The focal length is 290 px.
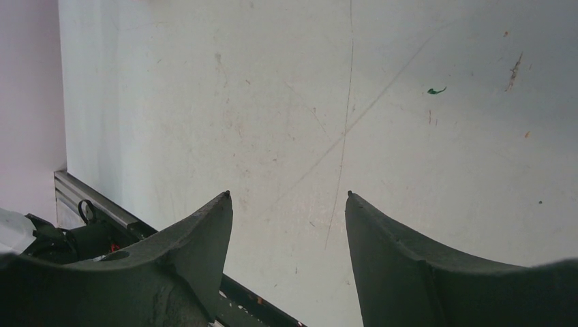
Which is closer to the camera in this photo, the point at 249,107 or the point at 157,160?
the point at 249,107

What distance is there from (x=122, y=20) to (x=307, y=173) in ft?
1.32

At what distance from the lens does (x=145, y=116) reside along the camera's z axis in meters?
0.45

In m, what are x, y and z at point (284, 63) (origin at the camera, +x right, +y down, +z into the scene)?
(-0.007, -0.099, 0.287)

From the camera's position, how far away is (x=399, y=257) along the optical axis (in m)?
0.08

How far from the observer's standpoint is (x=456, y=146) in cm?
20.9

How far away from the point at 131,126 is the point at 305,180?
1.120 ft

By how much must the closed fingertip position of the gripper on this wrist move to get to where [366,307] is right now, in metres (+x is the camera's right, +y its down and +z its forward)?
(0.029, 0.037, -0.041)

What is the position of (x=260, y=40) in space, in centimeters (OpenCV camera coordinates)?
(-3.2, -12.7, 30.1)

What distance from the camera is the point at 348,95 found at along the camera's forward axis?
0.25 meters

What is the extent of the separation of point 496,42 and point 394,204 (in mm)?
132

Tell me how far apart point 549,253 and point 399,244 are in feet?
0.56

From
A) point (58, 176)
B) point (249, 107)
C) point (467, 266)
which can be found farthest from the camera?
point (58, 176)

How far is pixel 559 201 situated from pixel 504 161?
0.123 ft

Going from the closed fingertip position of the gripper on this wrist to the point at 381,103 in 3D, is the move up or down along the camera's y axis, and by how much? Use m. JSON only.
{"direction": "up", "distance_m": 0.065}

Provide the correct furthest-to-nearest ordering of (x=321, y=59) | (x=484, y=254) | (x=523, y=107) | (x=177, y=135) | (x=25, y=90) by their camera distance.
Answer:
(x=25, y=90) > (x=177, y=135) > (x=321, y=59) > (x=484, y=254) > (x=523, y=107)

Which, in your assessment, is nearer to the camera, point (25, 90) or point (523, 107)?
point (523, 107)

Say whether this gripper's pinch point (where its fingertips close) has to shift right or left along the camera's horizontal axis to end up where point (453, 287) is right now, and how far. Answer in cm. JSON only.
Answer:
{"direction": "right", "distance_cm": 3.0}

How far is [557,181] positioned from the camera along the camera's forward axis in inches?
7.04

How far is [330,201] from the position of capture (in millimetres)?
276

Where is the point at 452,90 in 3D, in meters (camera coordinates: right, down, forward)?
(0.114, -0.052, 0.206)

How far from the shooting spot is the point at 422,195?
0.23m

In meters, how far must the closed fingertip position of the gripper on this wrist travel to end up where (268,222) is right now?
0.18

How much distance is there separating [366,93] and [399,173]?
0.232 ft

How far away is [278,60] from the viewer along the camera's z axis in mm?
291

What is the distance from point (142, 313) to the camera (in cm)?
6.0

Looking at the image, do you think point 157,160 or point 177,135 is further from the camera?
point 157,160
